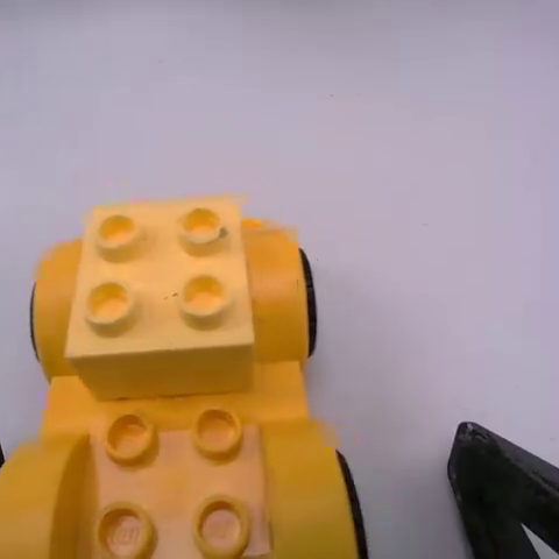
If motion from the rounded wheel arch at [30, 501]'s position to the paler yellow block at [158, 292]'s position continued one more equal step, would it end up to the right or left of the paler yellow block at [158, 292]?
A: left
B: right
B

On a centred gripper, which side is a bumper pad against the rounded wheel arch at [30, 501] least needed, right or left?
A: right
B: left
A

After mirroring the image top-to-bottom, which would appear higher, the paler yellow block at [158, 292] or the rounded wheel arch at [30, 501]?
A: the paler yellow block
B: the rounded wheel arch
B

